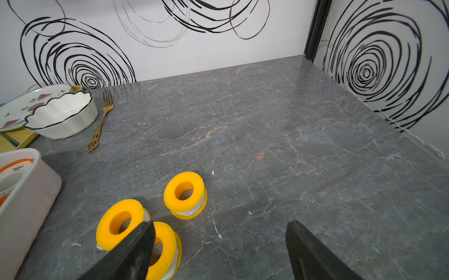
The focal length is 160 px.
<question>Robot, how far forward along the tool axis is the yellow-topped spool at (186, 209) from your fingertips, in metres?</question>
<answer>0.080 metres</answer>
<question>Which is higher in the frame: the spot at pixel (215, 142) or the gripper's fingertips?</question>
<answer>the spot at pixel (215, 142)</answer>
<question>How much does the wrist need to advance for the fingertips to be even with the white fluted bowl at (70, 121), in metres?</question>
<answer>0.262 metres</answer>
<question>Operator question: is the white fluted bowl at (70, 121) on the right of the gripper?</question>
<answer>nope</answer>
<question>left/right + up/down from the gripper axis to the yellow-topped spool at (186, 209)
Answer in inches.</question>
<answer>left by 1.7 inches, down by 3.1 inches</answer>
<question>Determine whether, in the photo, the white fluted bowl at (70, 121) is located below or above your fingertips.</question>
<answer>above</answer>
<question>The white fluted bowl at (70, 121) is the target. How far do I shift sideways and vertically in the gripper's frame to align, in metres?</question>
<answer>left by 0.333 metres, down by 0.035 metres</answer>
